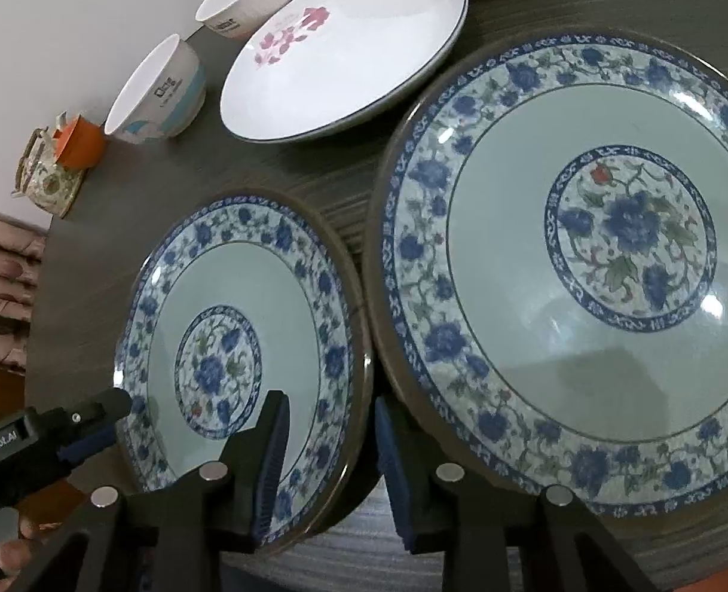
relative depth the surface at (74,479) wrt the surface at (430,266) (inches) = 5.0
relative depth the surface at (171,179) wrt the surface at (283,519) (inches) = 5.7
relative depth the surface at (236,336) wrt the surface at (592,98) (inches) = 2.4
the surface at (438,482) observed depth (inches) = 2.8
line length the surface at (74,479) to the surface at (430,266) (inches) = 15.5
